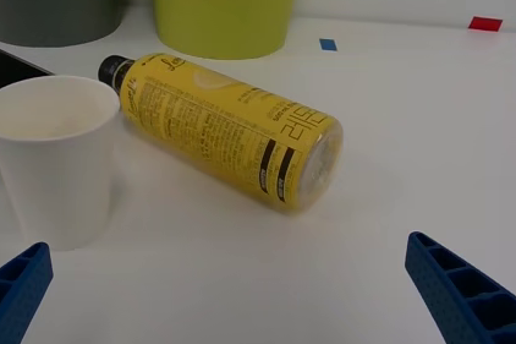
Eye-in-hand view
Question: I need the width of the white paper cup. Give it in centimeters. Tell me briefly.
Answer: About 6.1 centimetres across.

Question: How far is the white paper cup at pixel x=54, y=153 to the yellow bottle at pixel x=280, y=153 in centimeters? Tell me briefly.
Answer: Best guess: 12.9 centimetres.

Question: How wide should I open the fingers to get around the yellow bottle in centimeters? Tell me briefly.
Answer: About 6.5 centimetres across.

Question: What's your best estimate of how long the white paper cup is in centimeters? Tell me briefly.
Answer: close to 9.9 centimetres

